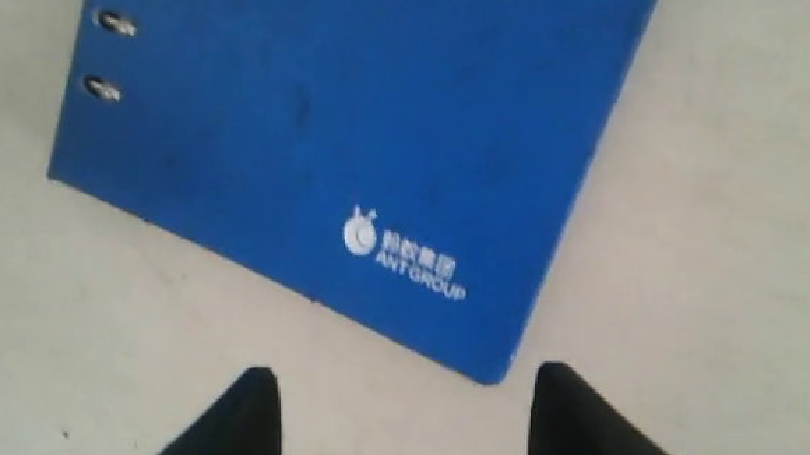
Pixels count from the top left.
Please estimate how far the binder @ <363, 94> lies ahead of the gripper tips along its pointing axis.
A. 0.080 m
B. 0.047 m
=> A
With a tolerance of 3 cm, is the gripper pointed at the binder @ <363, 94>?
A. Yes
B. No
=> B
